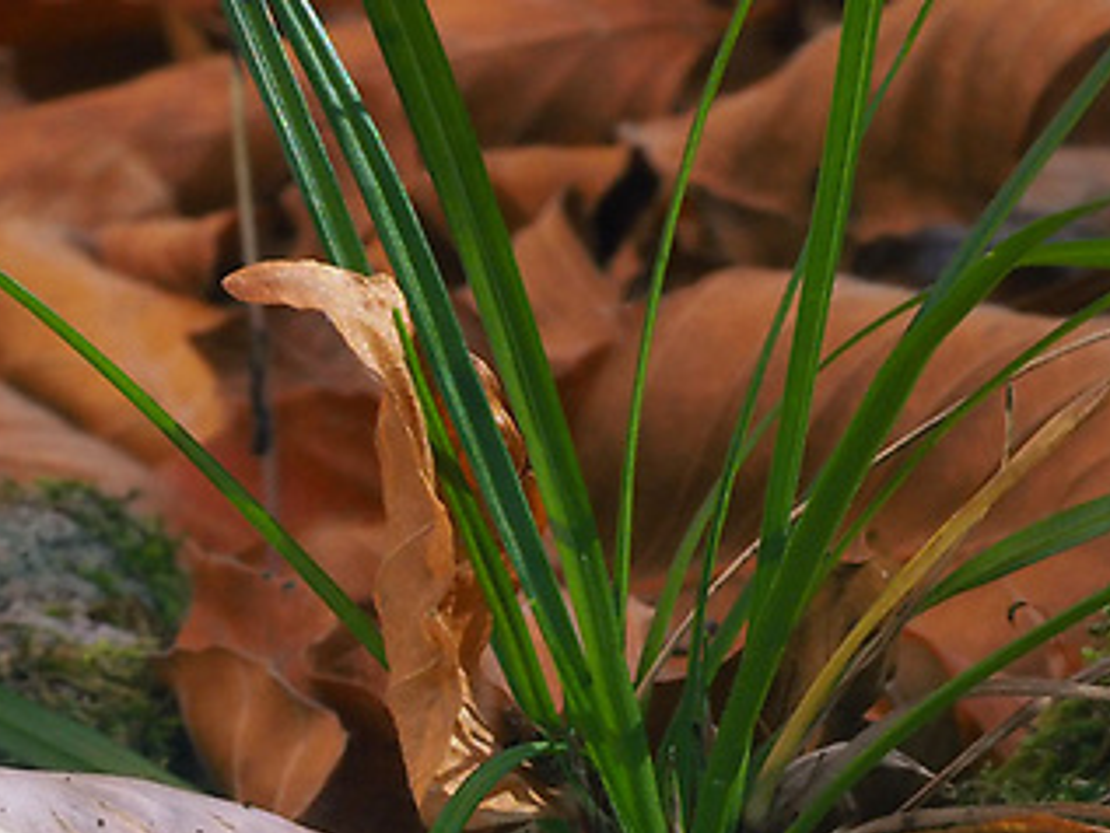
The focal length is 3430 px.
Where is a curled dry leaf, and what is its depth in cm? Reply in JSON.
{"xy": [414, 533], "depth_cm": 31.4}
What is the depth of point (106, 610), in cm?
44.6
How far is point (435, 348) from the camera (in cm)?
30.7
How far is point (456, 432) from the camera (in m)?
0.314
